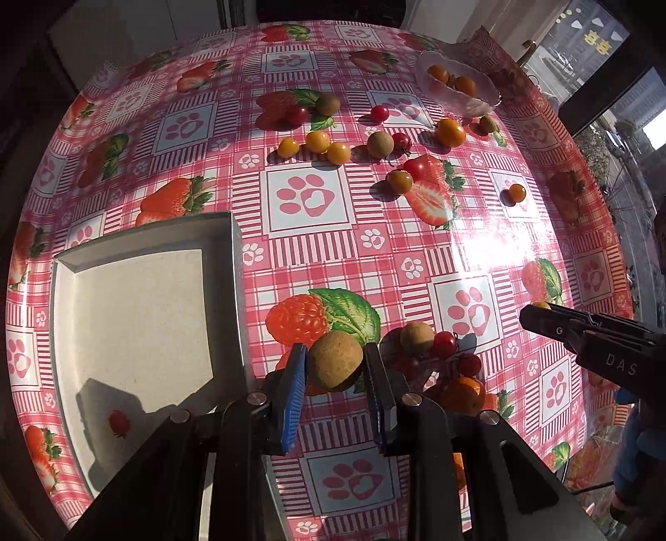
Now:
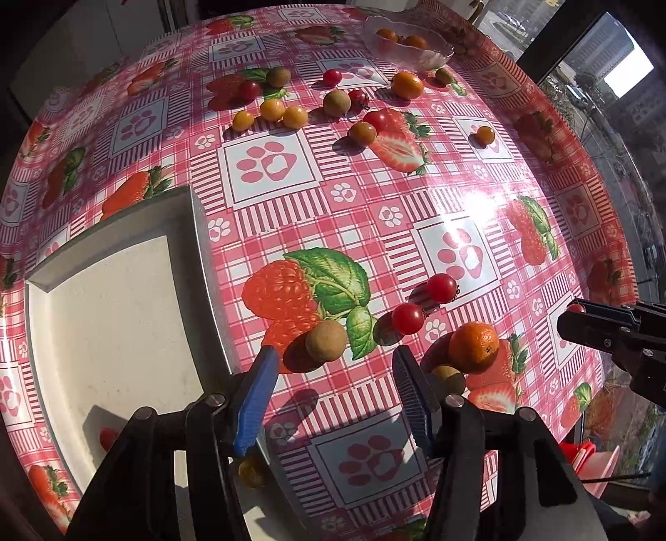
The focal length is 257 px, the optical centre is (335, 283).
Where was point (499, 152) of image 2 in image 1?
[527, 210]
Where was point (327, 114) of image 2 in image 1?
[370, 154]
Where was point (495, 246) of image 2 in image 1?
[504, 306]
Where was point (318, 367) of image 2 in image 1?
[322, 394]
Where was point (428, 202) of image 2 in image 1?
[449, 258]
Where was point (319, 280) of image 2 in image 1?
[337, 319]
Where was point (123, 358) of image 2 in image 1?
[145, 352]
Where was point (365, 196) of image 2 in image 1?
[392, 245]
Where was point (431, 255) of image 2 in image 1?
[442, 310]
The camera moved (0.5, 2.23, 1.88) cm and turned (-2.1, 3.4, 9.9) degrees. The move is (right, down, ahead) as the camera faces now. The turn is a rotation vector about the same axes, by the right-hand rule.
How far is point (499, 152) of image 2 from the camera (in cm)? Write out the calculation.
Same point in image 1: (527, 210)
Lens distortion: too large to triangulate
Estimated depth ~ 23.9 cm
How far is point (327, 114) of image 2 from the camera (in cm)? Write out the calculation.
Same point in image 1: (370, 154)
Lens distortion: too large to triangulate
Estimated depth ~ 20.9 cm
